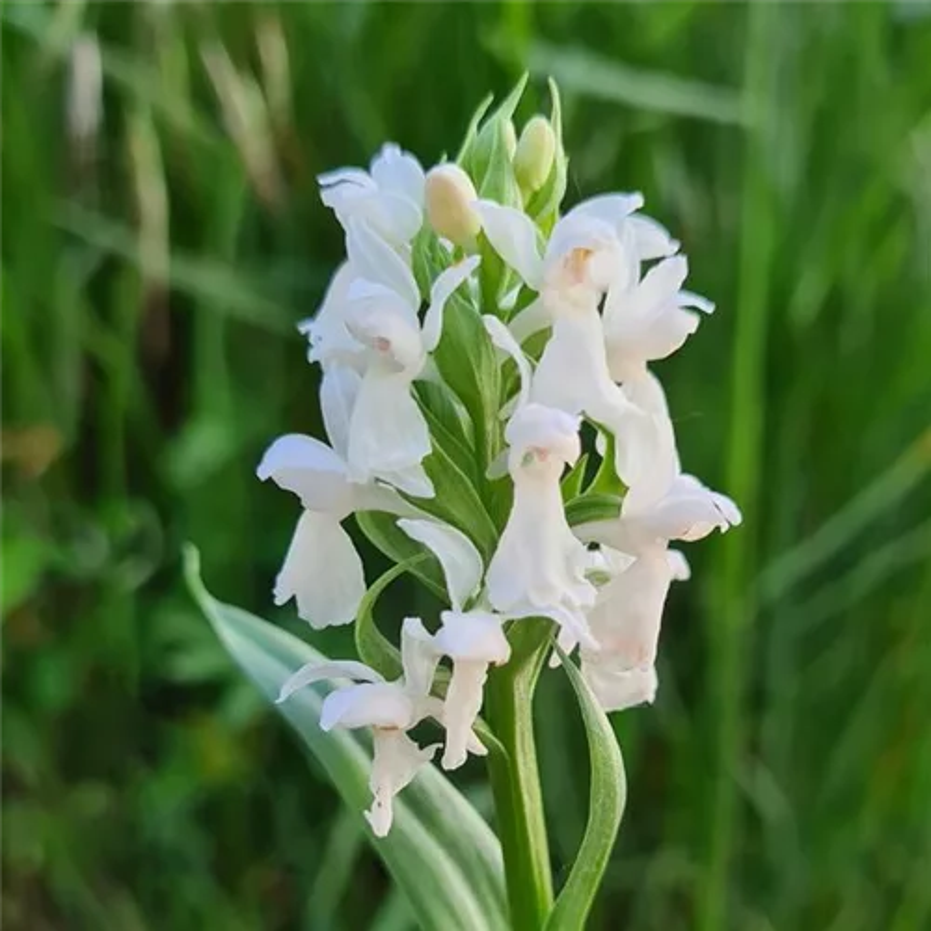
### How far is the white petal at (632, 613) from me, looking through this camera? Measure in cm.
Roughly 15.9 centimetres.

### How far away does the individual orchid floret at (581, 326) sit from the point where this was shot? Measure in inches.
Roughly 6.1 inches.

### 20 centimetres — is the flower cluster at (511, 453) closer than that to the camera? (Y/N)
Y.

